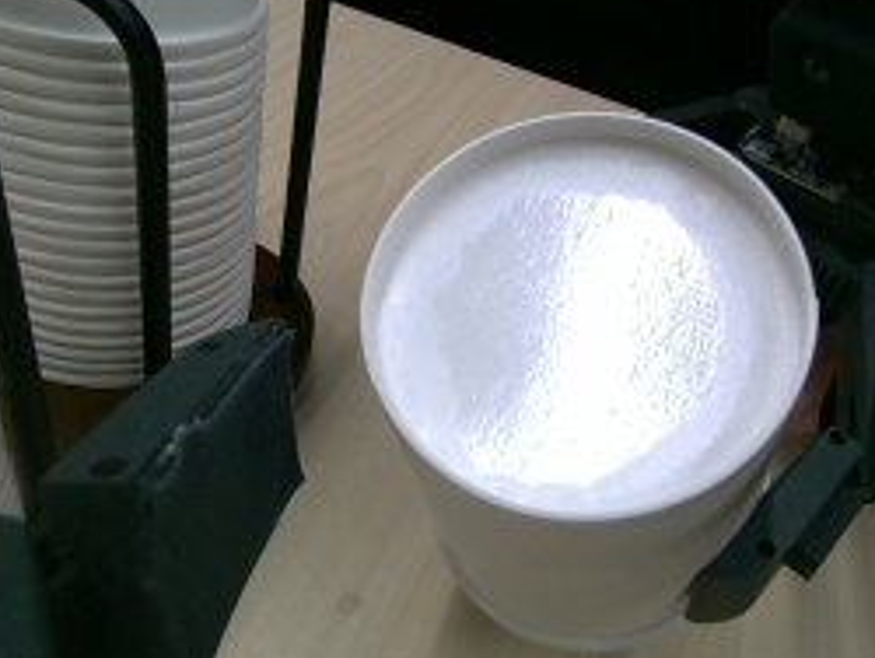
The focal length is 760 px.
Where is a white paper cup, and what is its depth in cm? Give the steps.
Pixel: (586, 316)
Edges: (406, 452), (811, 286)
Span in pixels = sqrt((811 - 406)^2 + (452 - 286)^2) = 438 px
Real span ≈ 5.0 cm
Depth = focal length * real span / span in pixels = 760 * 5.0 / 438 = 8.7 cm
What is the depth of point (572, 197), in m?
0.099
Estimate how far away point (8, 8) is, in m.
0.146
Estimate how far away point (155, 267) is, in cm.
17.1
